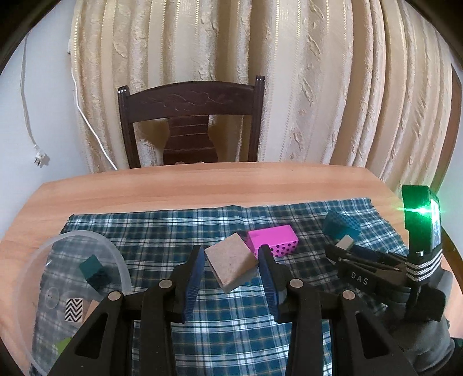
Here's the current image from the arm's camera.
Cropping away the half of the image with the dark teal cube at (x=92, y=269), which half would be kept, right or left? Right
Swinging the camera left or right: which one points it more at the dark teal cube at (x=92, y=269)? Left
